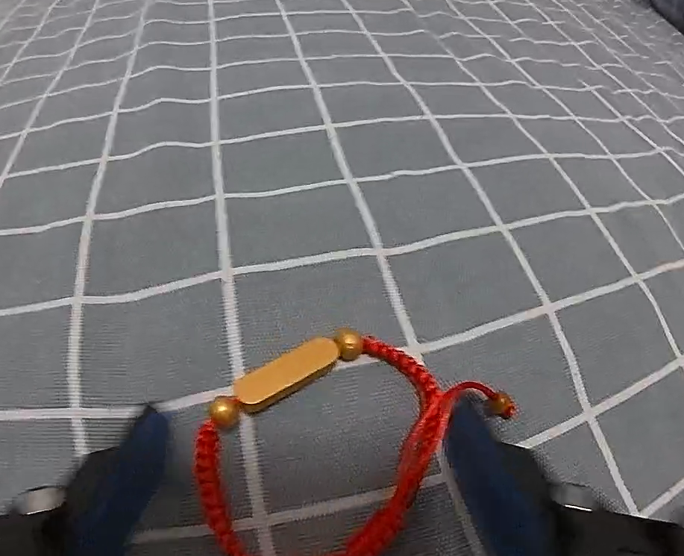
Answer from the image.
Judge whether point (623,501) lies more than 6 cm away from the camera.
Yes
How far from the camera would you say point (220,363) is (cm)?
About 11.8 cm from the camera.
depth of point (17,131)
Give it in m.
I'd estimate 0.180 m.
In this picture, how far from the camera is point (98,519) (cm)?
Looks like 6.2 cm.
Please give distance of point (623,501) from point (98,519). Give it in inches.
Around 5.1 in.
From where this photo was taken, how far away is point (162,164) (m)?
Roughly 0.168 m.
